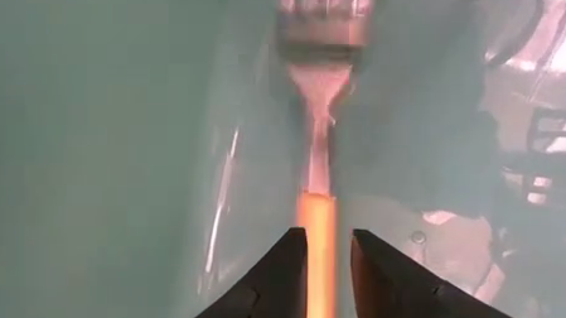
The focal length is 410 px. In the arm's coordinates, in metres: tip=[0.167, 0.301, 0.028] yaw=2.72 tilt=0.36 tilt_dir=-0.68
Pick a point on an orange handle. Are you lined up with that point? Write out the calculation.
Orange handle: pixel (318, 258)
Where the gripper would land: (348, 217)
Gap right in the image ≈ -0.003 m
Gap up in the image ≈ -0.005 m
Image right, in the arm's axes = (cos(yaw), sin(yaw)) = (cos(2.72), sin(2.72)) = (-0.912, 0.409)
Image up, in the arm's axes = (-sin(yaw), cos(yaw)) = (-0.409, -0.912)
Move = gap right × image right + gap up × image up = -0.003 × (-0.912, 0.409) + (-0.005) × (-0.409, -0.912) = (0.005, 0.003) m
Target = tip + move = (0.167, 0.301) + (0.005, 0.003) = (0.172, 0.304) m
Length of the move = √(0.005² + 0.003²) = 0.006 m
Lined up (within 0.02 m)? 0.006 < 0.02, so yes
